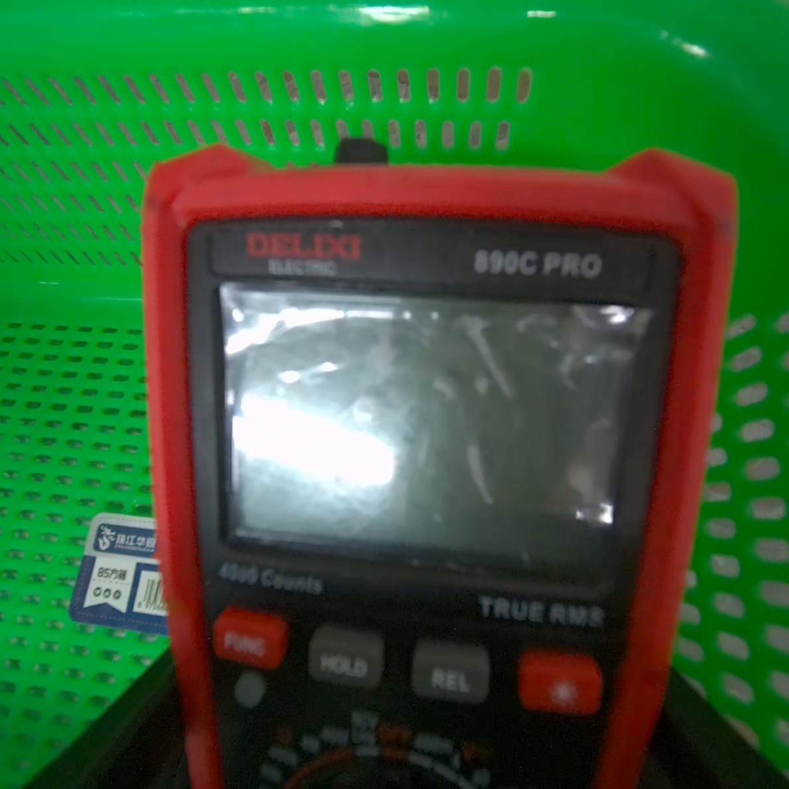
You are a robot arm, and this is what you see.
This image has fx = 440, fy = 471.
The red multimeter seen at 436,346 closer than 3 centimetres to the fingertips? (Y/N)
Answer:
N
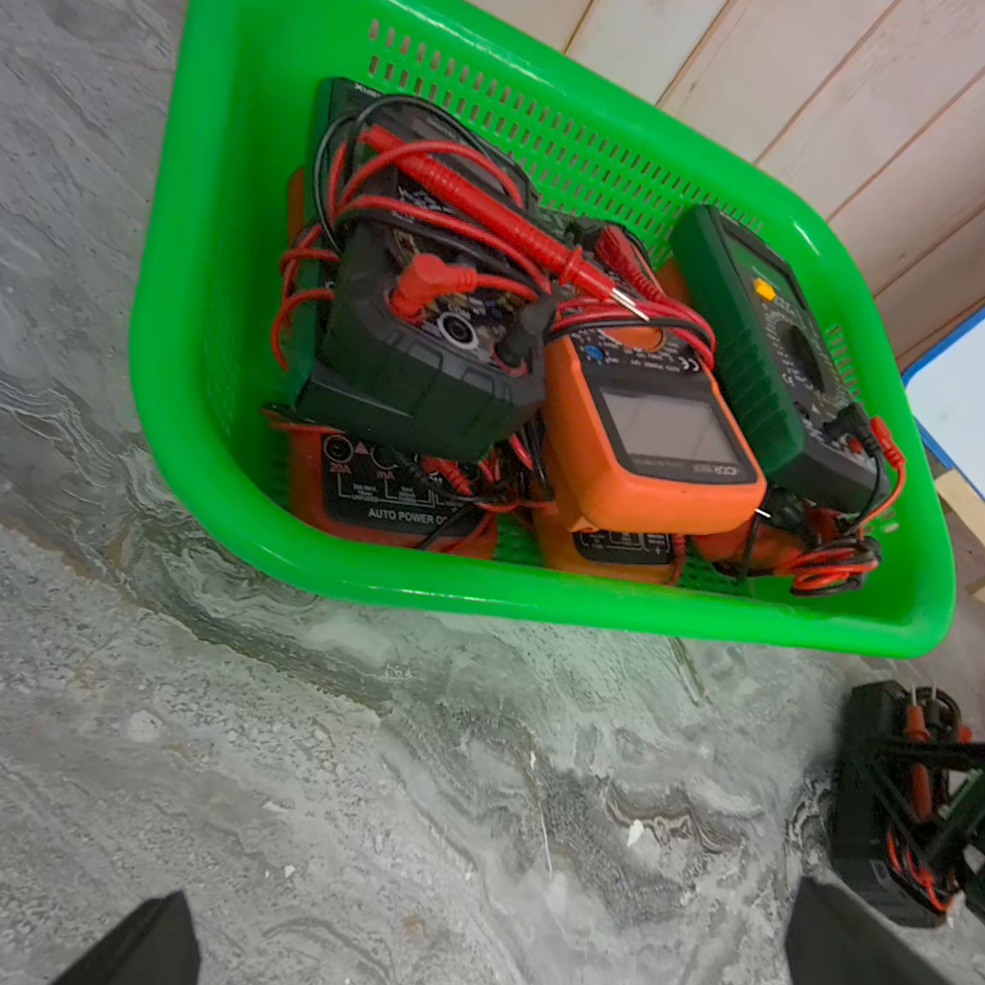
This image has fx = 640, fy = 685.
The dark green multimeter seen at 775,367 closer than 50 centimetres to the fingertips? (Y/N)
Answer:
Y
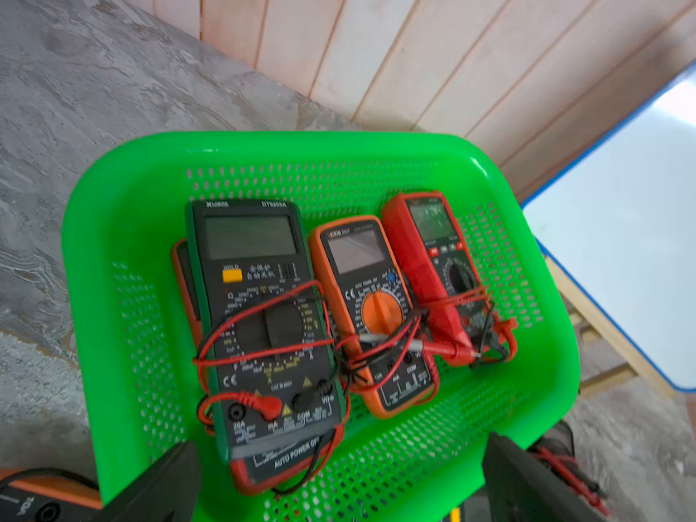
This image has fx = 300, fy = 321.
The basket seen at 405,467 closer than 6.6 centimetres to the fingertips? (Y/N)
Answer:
N
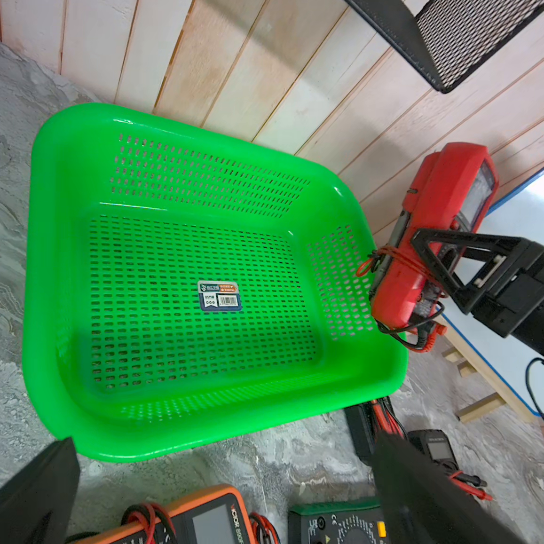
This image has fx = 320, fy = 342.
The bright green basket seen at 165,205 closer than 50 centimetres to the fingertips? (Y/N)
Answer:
Y
